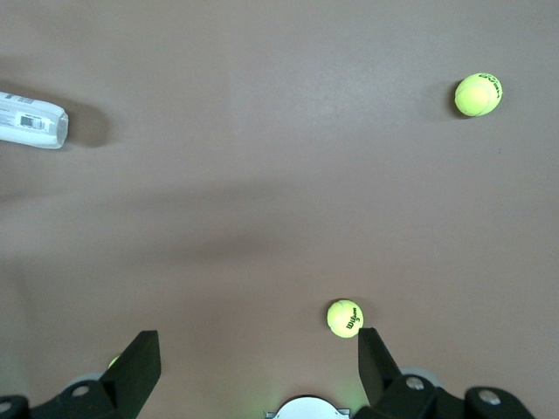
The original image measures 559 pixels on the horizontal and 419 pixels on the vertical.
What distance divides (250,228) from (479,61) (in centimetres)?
49.5

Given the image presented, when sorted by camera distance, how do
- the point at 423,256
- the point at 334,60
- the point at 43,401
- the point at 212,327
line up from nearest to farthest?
the point at 334,60 < the point at 423,256 < the point at 212,327 < the point at 43,401

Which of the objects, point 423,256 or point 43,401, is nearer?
point 423,256

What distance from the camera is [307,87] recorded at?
58.7cm

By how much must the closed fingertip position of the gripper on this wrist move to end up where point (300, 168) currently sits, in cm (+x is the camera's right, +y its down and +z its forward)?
(4.5, -13.7, 45.6)

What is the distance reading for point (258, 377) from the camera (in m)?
0.73

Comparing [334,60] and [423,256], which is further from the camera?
[423,256]

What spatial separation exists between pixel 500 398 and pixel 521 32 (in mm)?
669

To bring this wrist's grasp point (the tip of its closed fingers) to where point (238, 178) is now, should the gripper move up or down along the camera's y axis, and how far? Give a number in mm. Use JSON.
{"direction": "up", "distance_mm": 120}

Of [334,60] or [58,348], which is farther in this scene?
[58,348]

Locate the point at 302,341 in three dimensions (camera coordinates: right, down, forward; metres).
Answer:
(0.044, 0.273, 0.703)

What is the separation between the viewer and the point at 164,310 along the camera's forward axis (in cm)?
69.6

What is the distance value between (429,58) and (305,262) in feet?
1.39

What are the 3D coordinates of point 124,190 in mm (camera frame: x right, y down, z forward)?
(-299, -38, 641)

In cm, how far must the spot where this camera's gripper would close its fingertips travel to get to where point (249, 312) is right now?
55.1

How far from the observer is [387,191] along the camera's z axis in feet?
2.05

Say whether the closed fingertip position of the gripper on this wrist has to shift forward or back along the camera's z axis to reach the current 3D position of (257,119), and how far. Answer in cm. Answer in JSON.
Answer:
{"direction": "forward", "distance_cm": 43.8}

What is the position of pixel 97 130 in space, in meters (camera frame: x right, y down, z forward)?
(-0.338, -0.148, 0.617)

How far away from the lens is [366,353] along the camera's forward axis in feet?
0.45

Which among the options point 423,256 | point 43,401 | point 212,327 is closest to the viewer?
point 423,256

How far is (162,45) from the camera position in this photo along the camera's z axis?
578 mm

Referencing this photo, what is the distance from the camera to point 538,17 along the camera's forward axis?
549 mm

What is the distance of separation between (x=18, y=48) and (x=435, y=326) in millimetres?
938

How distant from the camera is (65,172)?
0.64 m

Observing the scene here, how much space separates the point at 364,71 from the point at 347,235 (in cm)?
29.5

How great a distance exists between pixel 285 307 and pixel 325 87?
0.43 m

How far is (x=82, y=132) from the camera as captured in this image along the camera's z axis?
61.8 cm
